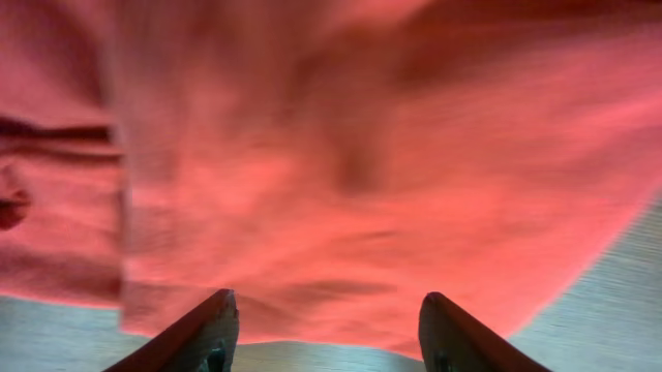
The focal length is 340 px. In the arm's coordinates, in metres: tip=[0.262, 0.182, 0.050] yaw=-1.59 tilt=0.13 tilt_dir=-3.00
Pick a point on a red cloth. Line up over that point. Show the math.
Red cloth: pixel (375, 151)
Going straight down, the gripper lands at: (325, 193)
Error right in the picture ≈ 0.021 m
Error up in the picture ≈ 0.020 m
Picture right, in the arm's axes = (cos(yaw), sin(yaw)) = (cos(-1.59), sin(-1.59)) = (-0.019, -1.000)
Picture up, in the arm's axes = (-sin(yaw), cos(yaw)) = (1.000, -0.019)
Move = error right · picture right + error up · picture up = 0.021 · (-0.019, -1.000) + 0.020 · (1.000, -0.019) = (0.020, -0.021) m
Goal = tip + move = (0.262, 0.182) + (0.020, -0.021) = (0.282, 0.161) m
Distance to move = √(0.020² + (-0.021)²) = 0.029 m
Already lined up (within 0.02 m)? 0.029 ≥ 0.02, so no
